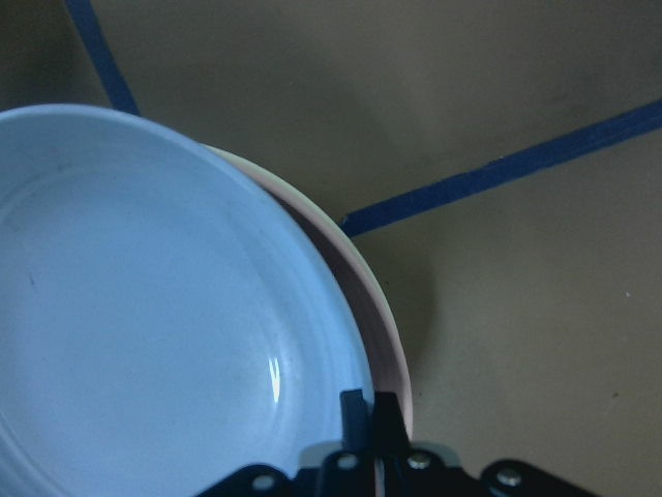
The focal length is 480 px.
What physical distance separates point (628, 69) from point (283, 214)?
0.134 m

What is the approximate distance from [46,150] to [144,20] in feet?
0.222

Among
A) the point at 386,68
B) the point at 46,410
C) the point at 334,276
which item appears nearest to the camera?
the point at 334,276

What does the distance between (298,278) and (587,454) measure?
158 millimetres

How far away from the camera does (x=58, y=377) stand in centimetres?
19.9

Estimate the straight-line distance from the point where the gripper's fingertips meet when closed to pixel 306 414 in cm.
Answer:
2.6

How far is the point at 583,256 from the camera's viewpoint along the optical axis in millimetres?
191

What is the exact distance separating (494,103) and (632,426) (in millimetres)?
151

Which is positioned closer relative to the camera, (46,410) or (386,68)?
(386,68)

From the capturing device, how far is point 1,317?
195mm

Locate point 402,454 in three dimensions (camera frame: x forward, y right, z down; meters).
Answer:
(0.117, 0.017, 0.050)

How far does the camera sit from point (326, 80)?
186 mm

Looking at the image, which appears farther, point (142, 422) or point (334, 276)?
point (142, 422)

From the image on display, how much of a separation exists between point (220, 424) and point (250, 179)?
0.097 m

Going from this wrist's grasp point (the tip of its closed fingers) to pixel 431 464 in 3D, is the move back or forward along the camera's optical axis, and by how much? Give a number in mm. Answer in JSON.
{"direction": "back", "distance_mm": 49}

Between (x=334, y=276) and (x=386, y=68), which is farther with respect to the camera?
(x=386, y=68)

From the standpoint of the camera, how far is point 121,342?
190 millimetres

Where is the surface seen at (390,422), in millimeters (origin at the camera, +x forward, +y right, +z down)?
(135, 16, 48)

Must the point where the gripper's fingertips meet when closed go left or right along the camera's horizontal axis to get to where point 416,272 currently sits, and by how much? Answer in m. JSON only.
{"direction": "right", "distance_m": 0.023}

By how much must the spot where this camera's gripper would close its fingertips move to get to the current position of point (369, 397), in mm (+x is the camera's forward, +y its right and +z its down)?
(-11, -1, -12)

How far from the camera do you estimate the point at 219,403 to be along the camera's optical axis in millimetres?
185

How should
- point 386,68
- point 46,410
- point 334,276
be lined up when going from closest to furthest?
point 334,276, point 386,68, point 46,410

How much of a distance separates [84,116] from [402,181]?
0.115 metres

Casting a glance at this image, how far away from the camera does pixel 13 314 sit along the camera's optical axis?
194mm

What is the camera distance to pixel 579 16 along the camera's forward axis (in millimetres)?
169

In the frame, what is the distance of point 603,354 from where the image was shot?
0.658 ft

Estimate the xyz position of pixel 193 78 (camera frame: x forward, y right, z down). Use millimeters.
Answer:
(193, -56, -69)
